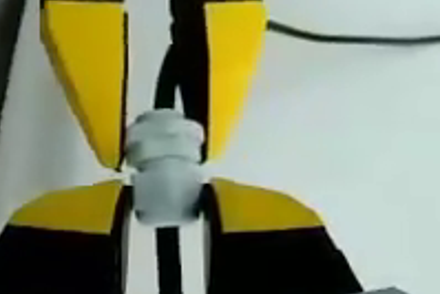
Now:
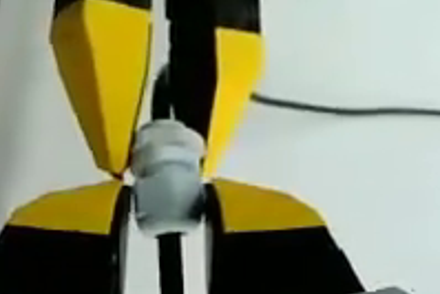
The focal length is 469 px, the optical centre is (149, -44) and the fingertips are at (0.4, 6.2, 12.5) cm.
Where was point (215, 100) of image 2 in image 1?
[211, 83]
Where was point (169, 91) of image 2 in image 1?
[175, 71]
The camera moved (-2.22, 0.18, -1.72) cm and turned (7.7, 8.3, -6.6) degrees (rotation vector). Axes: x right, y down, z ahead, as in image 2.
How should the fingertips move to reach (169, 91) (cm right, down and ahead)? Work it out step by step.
In image 1: (175, 71)
Lens distortion: small
Corrected for the turn = (175, 71) rotated by (-7.7, -8.3, 6.6) degrees = (89, 140)
Disparity in x = 89 - 169 = -80 px
Pixels from centre = 89 - 149 = -60 px
Depth = (focal length * move right - pixels from centre * move ahead) / disparity = (469 * (-2.22) - (-60) * (-1.72)) / (-80) = (-1041.18 - 103.2) / (-80) = -1144.38 / (-80) = 14.3 cm
Right of the camera = (x - centre x) * depth / focal length = (169 - 149) * 14.3 / 469 = 0.6 cm
Down from the camera = (y - centre y) * depth / focal length = (91 - (-44)) * 14.3 / 469 = 4.1 cm
Offset = (right, down, depth) - fingertips = (0.6, 4.1, 14.3) - (0.4, 6.2, 12.5) = (0.2, -2.1, 1.8) cm
Would the fingertips close on that exact spot? no
